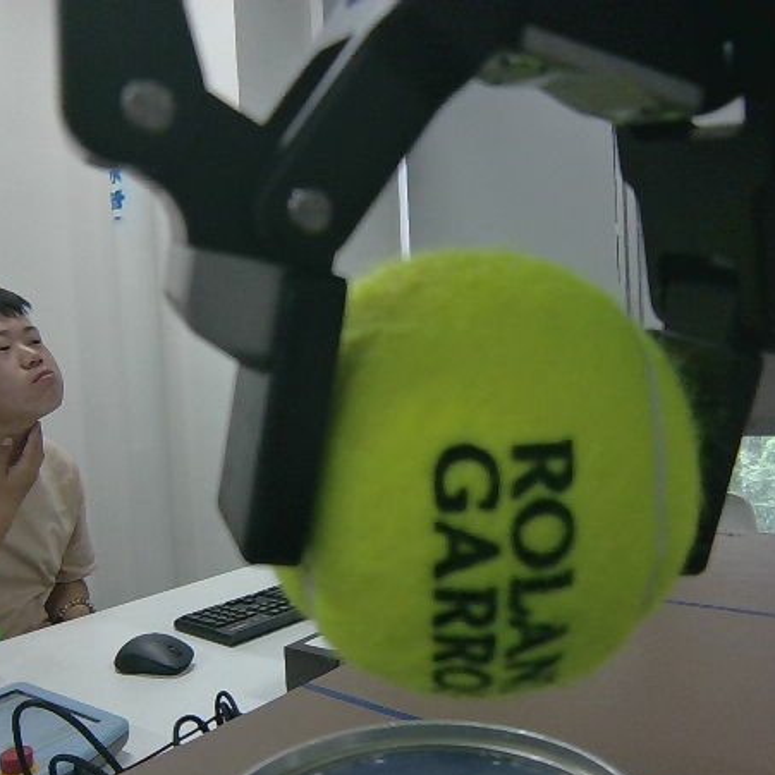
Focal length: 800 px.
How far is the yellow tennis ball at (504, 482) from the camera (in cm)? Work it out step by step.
Physical span ≈ 6.1 cm
Edges: (452, 693), (558, 266)
Apparent span = √((558 - 452)² + (693 - 266)²) = 440 px
Depth = focal length × physical span / apparent span = 800 × 6.1 / 440 = 11.1 cm
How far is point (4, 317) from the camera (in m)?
1.294
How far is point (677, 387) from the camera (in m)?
0.115
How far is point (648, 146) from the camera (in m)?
0.135
